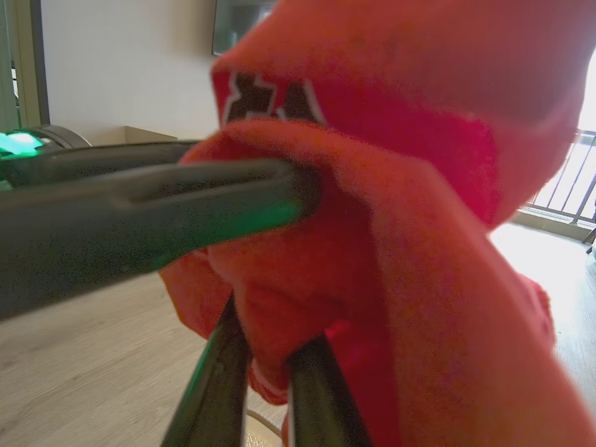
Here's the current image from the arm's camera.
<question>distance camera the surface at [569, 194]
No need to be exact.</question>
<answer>It's 118in away.</answer>
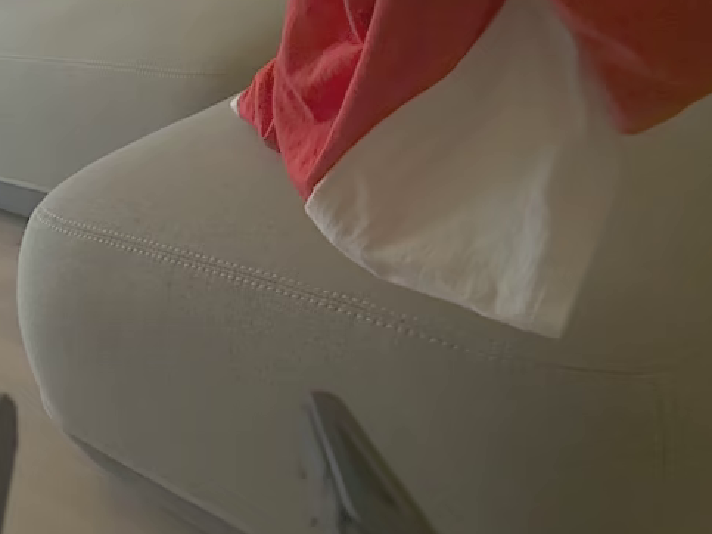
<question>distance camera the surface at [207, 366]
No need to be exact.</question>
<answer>It's 20in away.</answer>
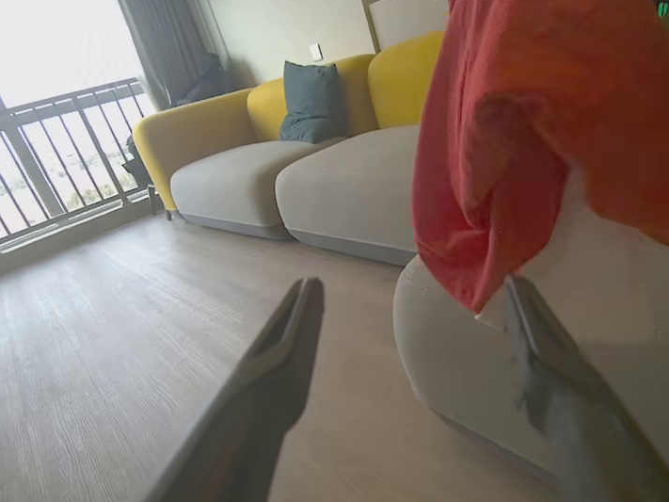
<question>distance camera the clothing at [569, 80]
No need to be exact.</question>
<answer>It's 7in away.</answer>
